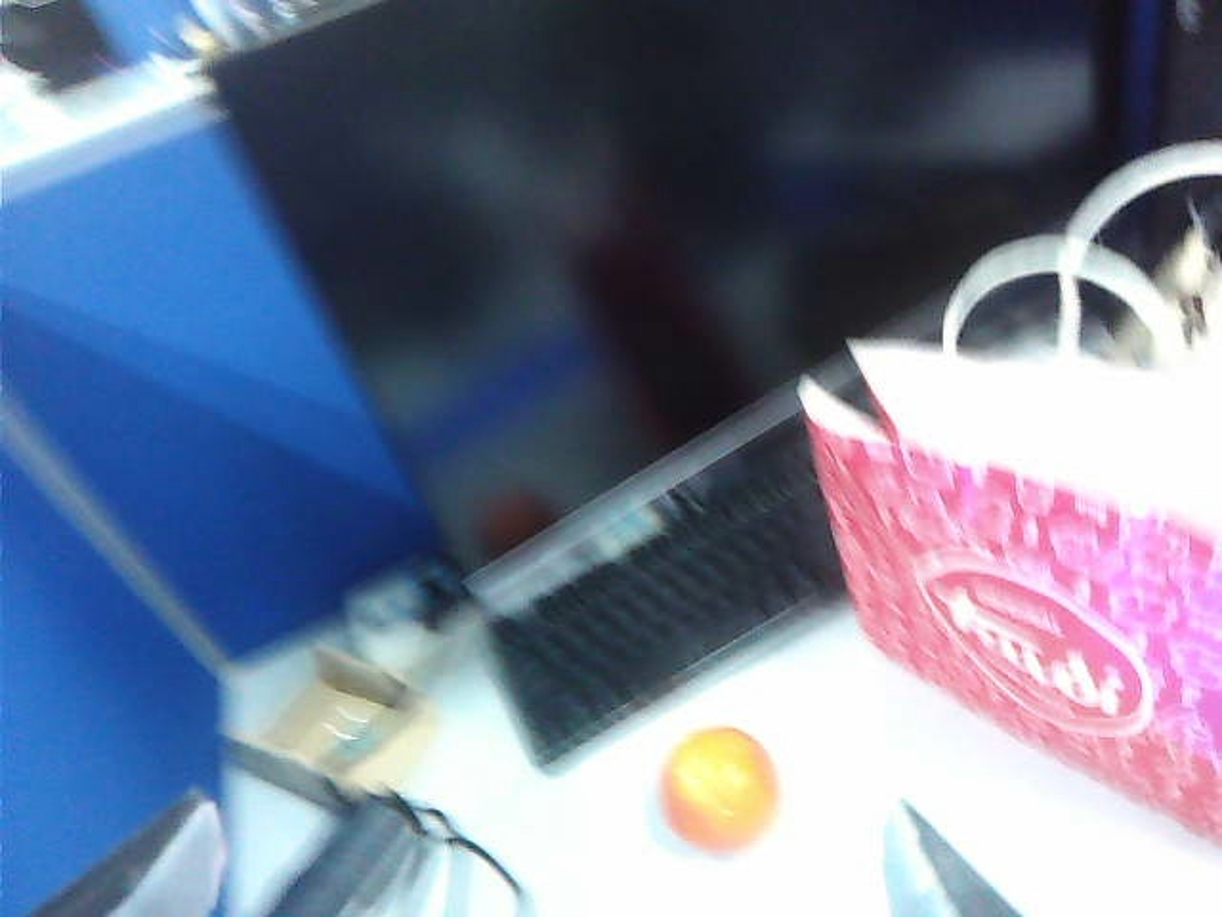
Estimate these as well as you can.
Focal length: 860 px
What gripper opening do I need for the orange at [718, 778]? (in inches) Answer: 2.8 inches.
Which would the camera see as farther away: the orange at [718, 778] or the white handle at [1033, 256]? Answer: The white handle.
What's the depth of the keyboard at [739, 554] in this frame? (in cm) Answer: 68.0 centimeters.
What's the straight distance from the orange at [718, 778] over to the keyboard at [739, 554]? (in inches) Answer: 8.0 inches.
